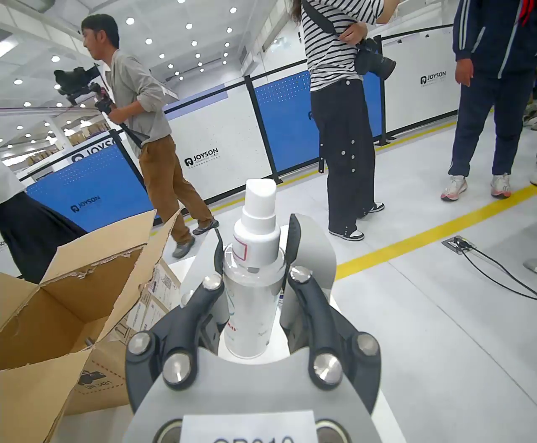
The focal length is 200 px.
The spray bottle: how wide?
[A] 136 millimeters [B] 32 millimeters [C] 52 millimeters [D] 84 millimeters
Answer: B
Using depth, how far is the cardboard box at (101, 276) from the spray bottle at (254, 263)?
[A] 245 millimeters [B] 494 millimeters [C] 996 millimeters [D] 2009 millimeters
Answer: B
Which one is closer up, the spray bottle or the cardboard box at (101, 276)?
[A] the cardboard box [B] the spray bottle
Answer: B
